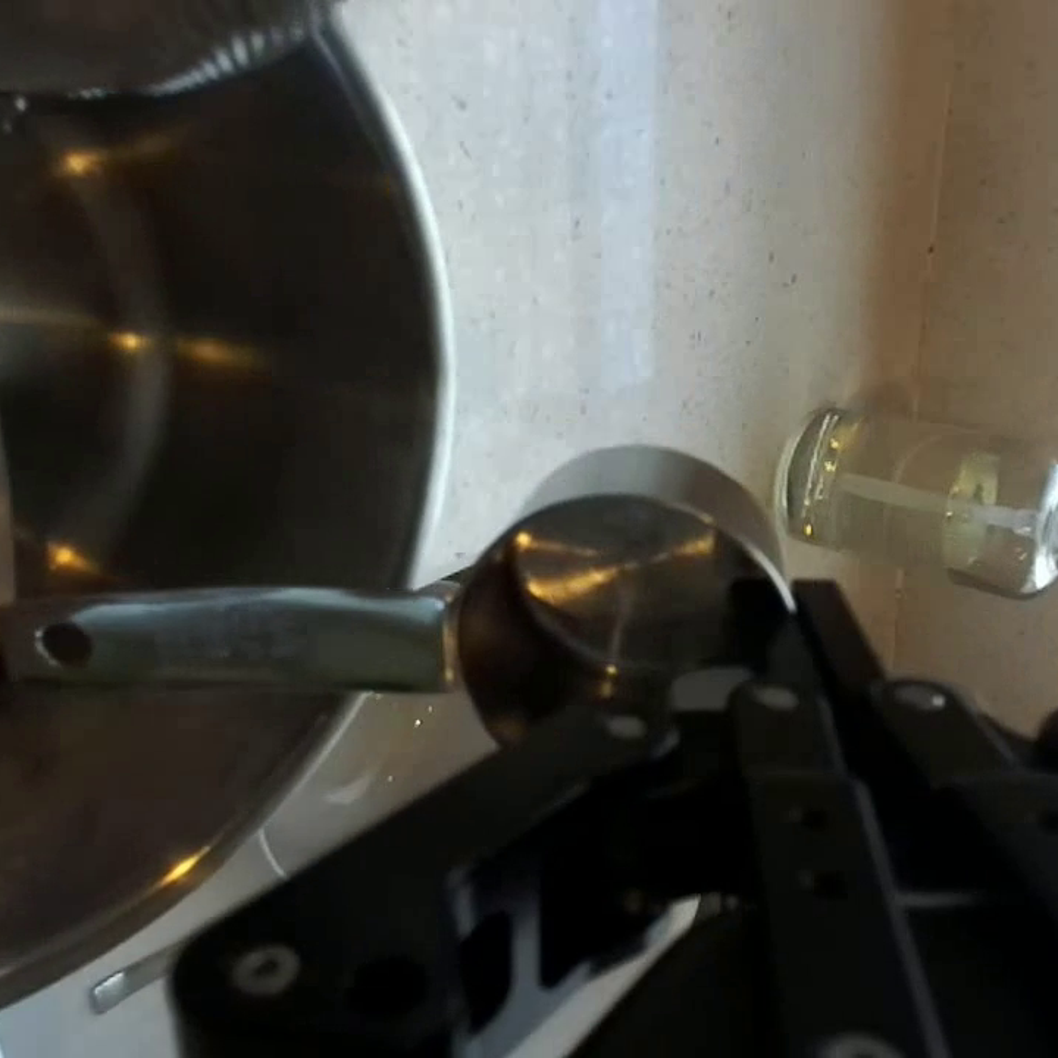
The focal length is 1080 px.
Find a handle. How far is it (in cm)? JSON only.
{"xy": [274, 637], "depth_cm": 17.6}
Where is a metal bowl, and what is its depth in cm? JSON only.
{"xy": [196, 240], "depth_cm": 23.0}
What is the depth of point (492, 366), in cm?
35.6
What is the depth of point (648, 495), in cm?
16.4
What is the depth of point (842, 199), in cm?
50.3
